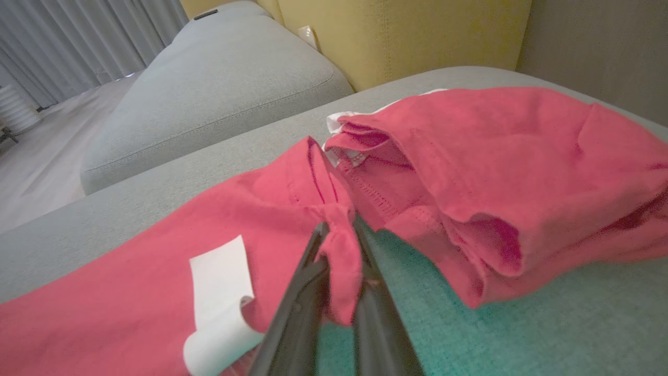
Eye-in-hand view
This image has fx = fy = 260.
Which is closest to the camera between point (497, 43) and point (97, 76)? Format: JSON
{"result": "point (497, 43)"}

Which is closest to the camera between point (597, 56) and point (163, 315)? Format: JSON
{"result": "point (163, 315)"}

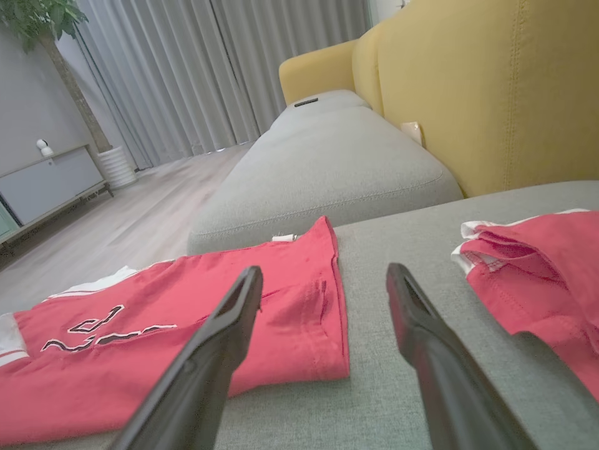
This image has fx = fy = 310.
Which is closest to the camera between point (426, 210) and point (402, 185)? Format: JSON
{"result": "point (426, 210)"}

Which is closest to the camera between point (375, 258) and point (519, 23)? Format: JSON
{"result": "point (375, 258)"}

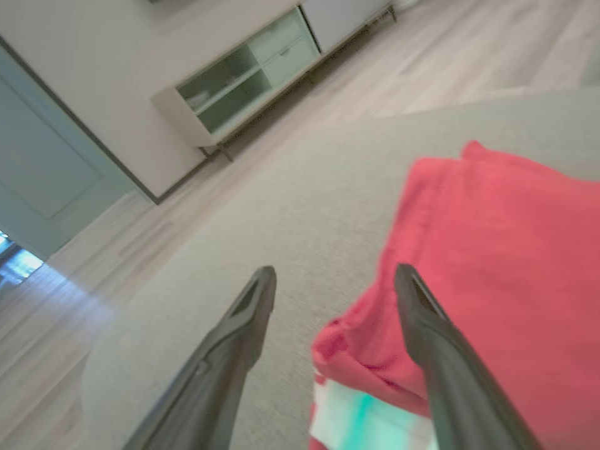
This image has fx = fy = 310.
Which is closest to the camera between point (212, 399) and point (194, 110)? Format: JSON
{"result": "point (212, 399)"}

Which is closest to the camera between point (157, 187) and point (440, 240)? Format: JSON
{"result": "point (440, 240)"}

